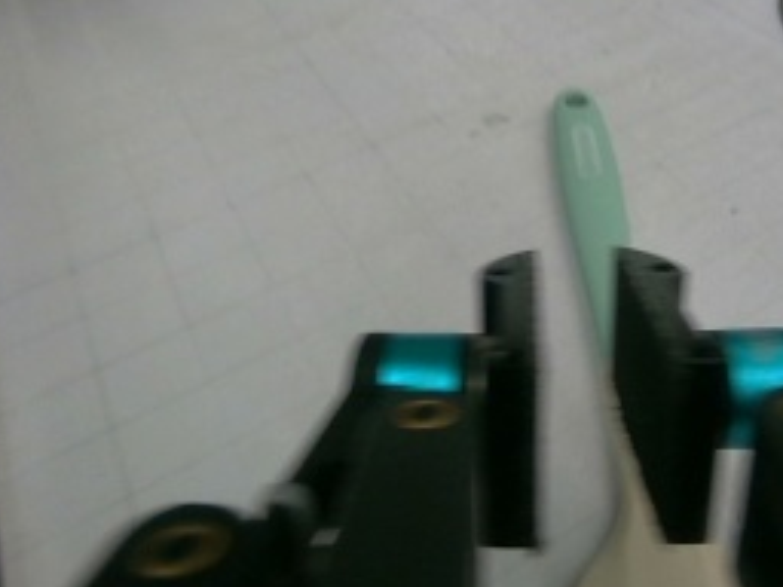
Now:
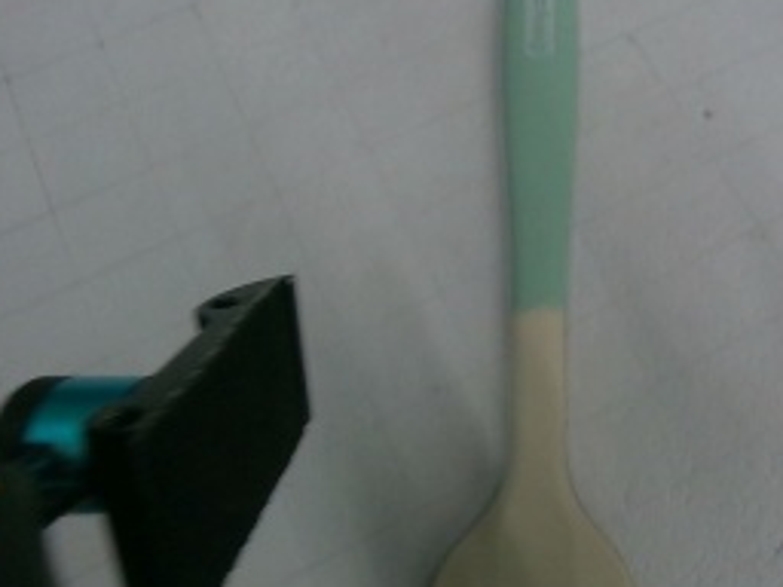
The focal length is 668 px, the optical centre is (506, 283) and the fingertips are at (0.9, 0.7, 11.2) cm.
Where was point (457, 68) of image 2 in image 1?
[524, 195]
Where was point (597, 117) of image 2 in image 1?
[645, 219]
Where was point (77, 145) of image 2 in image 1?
[211, 277]
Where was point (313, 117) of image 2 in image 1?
[409, 240]
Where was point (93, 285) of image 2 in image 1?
[222, 381]
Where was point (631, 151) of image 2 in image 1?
[678, 240]
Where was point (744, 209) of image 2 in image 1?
out of view
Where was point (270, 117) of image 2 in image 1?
[373, 243]
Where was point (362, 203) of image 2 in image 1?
[457, 298]
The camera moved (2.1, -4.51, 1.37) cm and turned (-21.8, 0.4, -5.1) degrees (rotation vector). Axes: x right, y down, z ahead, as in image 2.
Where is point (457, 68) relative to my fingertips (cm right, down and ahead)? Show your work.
Match in image 1: (524, 195)
Lens distortion: small
With the camera's turn undone = (524, 195) rotated by (21.8, -0.4, 5.1) degrees = (543, -89)
Disparity in y = -89 - 68 = -157 px
Pixels from centre = -89 - 283 = -372 px
Depth = (focal length · move down - pixels from centre · move ahead) / disparity = (668 · (-4.51) - (-372) · 1.37) / (-157) = (-3012.68 - (-509.64)) / (-157) = -2503.04 / (-157) = 15.9 cm
Right of the camera = (x - centre x) · depth / focal length = (457 - 506) · 15.9 / 668 = -1.2 cm
Down from the camera = (y - centre y) · depth / focal length = (68 - 283) · 15.9 / 668 = -5.1 cm
From the fingertips = (right, down, depth) - fingertips = (-1.2, -5.1, 15.9) - (0.9, 0.7, 11.2) = (-2.1, -5.8, 4.7) cm
Between the fingers? no
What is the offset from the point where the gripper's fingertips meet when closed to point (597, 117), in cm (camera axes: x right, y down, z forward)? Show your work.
Match in image 1: (645, 219)
Lens distortion: small
With the camera's turn undone = (645, 219) rotated by (21.8, -0.4, 5.1) degrees = (674, -46)
Disparity in y = -46 - 117 = -163 px
Pixels from centre = -46 - 283 = -329 px
Depth = (focal length · move down - pixels from centre · move ahead) / disparity = (668 · (-4.51) - (-329) · 1.37) / (-163) = (-3012.68 - (-450.73)) / (-163) = -2561.95 / (-163) = 15.7 cm
Right of the camera = (x - centre x) · depth / focal length = (597 - 506) · 15.7 / 668 = 2.1 cm
Down from the camera = (y - centre y) · depth / focal length = (117 - 283) · 15.7 / 668 = -3.9 cm
From the fingertips = (right, down, depth) - fingertips = (2.1, -3.9, 15.7) - (0.9, 0.7, 11.2) = (1.2, -4.6, 4.5) cm
Between the fingers? no
